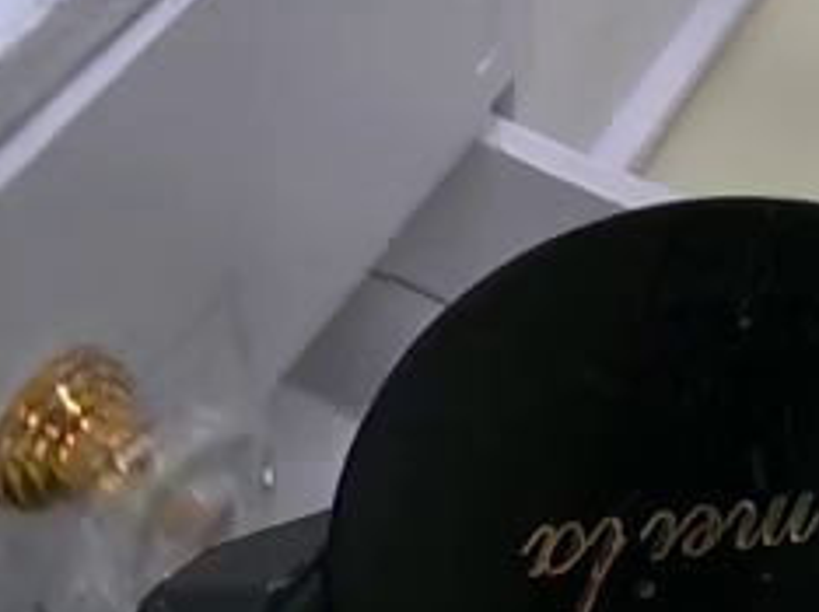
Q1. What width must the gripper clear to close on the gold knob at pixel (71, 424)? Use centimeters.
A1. 1.4 centimeters

